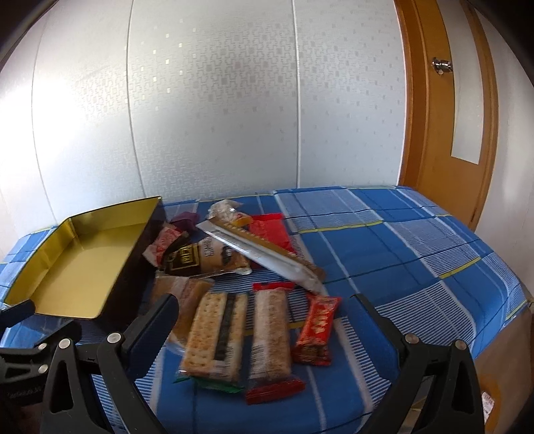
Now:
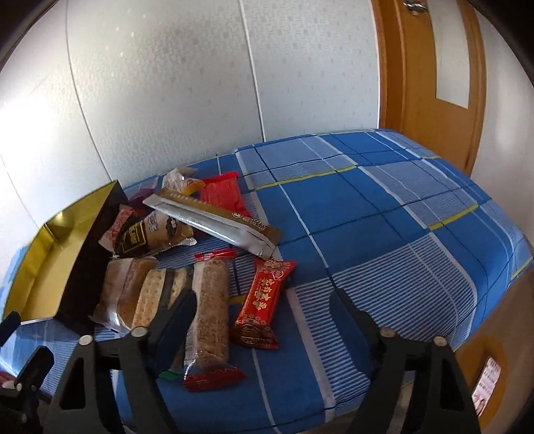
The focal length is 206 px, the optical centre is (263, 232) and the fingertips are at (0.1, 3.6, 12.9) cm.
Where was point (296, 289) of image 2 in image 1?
[342, 319]
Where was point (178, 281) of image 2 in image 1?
[240, 305]
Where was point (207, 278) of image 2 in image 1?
[273, 304]
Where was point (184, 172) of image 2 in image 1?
[231, 205]
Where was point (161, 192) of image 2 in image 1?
[214, 220]
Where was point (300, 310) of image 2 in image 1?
[345, 336]
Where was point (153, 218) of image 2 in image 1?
[209, 244]
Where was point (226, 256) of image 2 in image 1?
[284, 288]
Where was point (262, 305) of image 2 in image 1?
[320, 329]
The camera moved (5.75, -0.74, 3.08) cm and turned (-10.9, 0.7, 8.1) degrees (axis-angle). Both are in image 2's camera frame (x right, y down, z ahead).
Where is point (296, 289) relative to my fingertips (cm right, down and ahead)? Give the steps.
Same point in image 1: (342, 319)
Lens distortion: too large to triangulate
Estimated depth ≈ 16.4 cm
Right of the camera ≈ 2.8 cm
Down from the camera ≈ 4.7 cm
From the fingertips = (right, down, depth) - fingertips = (2.8, 4.7, 16.4) - (0.1, 3.6, 12.9) = (2.7, 1.1, 3.5) cm
Between the fingers? no
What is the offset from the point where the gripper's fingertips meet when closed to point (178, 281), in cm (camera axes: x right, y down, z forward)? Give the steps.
Same point in image 1: (240, 305)
Lens distortion: too large to triangulate
Estimated depth ≈ 16.6 cm
Right of the camera ≈ -7.4 cm
Down from the camera ≈ 4.3 cm
From the fingertips = (right, down, depth) - fingertips = (-7.4, 4.3, 16.6) - (0.1, 3.6, 12.9) = (-7.5, 0.7, 3.7) cm
Between the fingers? no
